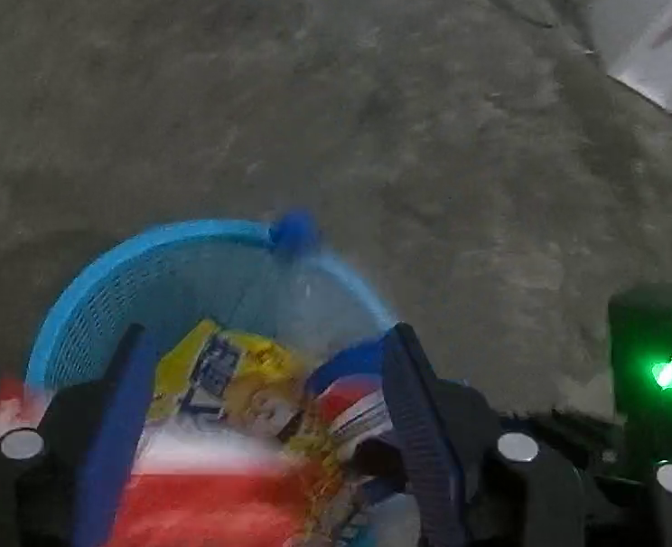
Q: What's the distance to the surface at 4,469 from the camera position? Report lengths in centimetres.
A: 6.9 cm.
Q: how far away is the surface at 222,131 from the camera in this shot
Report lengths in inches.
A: 25.8 in.
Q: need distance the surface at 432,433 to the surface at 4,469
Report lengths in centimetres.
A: 6.9 cm.
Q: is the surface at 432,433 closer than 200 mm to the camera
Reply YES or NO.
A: YES.
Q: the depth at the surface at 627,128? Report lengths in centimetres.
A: 105.3 cm.
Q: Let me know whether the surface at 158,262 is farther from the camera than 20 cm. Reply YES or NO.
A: YES.
